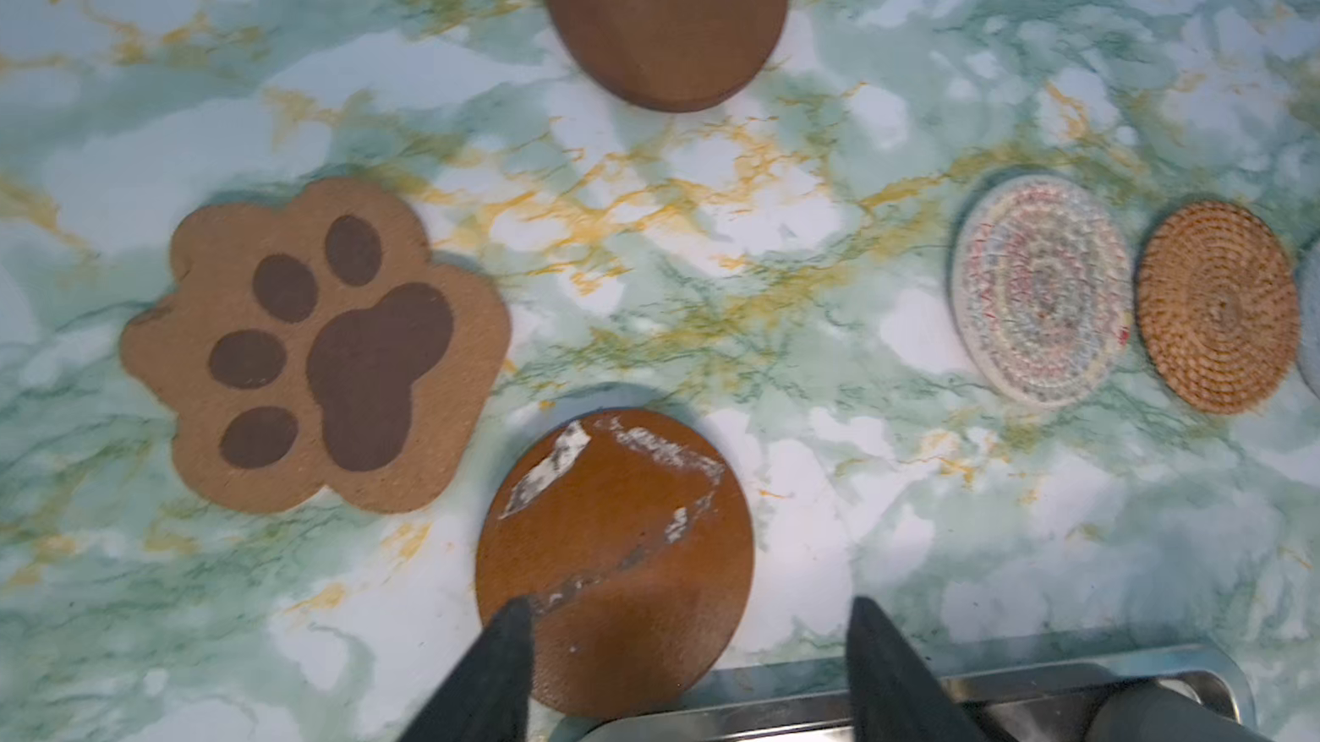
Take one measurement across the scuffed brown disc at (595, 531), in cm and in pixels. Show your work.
Actual size ≈ 11.1 cm
Edges: (534, 444), (700, 679)
Apparent size = √((700 - 534)² + (679 - 444)²) = 288 px
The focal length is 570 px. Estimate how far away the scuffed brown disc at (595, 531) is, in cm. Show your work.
Depth = focal length · actual size / apparent size = 570 · 11.1 / 288 = 22.0 cm
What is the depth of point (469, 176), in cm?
23.0
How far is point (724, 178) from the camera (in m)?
0.252
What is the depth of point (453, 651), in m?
0.218
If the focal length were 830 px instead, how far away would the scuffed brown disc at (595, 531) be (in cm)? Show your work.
Depth = focal length · actual size / apparent size = 830 · 11.1 / 288 = 32.0 cm
